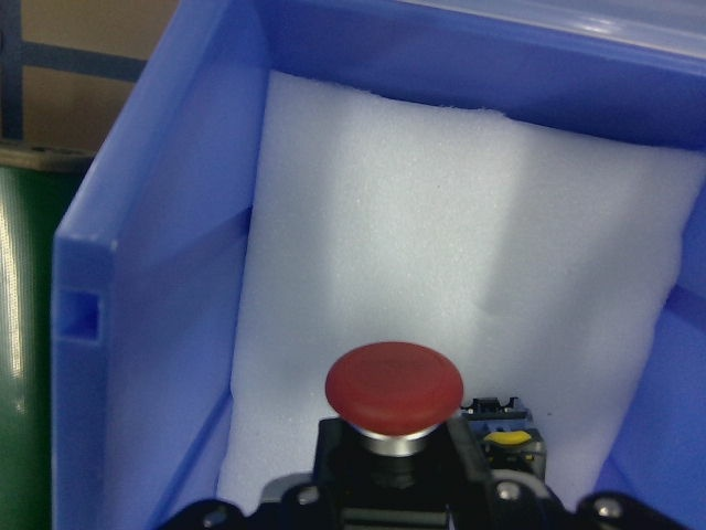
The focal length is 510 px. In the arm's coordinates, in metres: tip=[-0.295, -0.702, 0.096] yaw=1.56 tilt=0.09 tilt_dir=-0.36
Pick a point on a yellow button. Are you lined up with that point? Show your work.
Yellow button: at (519, 436)
Spot straight below the gripper: (393, 449)
Gap right in the picture ≈ 0.047 m
Gap up in the picture ≈ -0.012 m (measured parallel to the ground, though from here the point appears above the landing spot)
Picture right, in the arm's axes = (cos(yaw), sin(yaw)) = (cos(1.56), sin(1.56)) = (0.011, 1.000)
Picture up, in the arm's axes = (-sin(yaw), cos(yaw)) = (-1.000, 0.011)
Move = gap right * picture right + gap up * picture up = 0.047 * (0.011, 1.000) + (-0.012) * (-1.000, 0.011) = (0.013, 0.047) m
Goal = tip + move = (-0.295, -0.702) + (0.013, 0.047) = (-0.282, -0.655) m
Length of the move = sqrt(0.013^2 + 0.047^2) = 0.049 m
Lined up (within 0.02 m)? 0.049 >= 0.02, so no
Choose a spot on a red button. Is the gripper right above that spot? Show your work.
Red button: at (393, 389)
Spot straight below the gripper: (393, 449)
Gap right in the picture ≈ 0.000 m
Gap up in the picture ≈ 0.022 m
Picture right, in the arm's axes = (cos(yaw), sin(yaw)) = (cos(1.56), sin(1.56)) = (0.011, 1.000)
Picture up, in the arm's axes = (-sin(yaw), cos(yaw)) = (-1.000, 0.011)
Move = gap right * picture right + gap up * picture up = 0.000 * (0.011, 1.000) + 0.022 * (-1.000, 0.011) = (-0.022, 0.000) m
Goal = tip + move = (-0.295, -0.702) + (-0.022, 0.000) = (-0.317, -0.702) m
Length of the move = sqrt((-0.022)^2 + 0.000^2) = 0.022 m
Lined up (within 0.02 m)? 0.022 >= 0.02, so no
